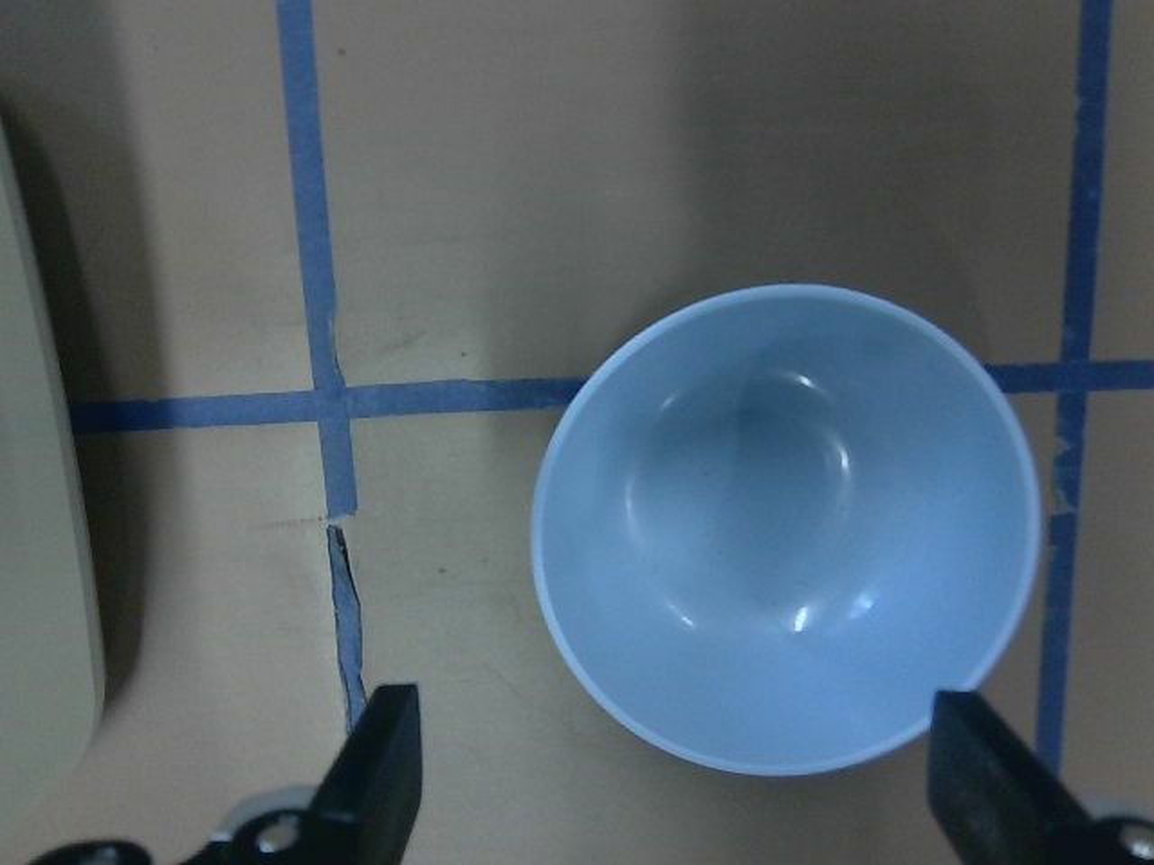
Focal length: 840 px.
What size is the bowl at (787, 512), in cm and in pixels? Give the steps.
True span ≈ 13.7 cm
Edges: (532, 529), (1039, 529)
Span in pixels = 1039 - 532 = 507 px
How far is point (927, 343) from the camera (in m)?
0.216
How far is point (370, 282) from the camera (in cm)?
26.5
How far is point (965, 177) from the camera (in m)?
0.260
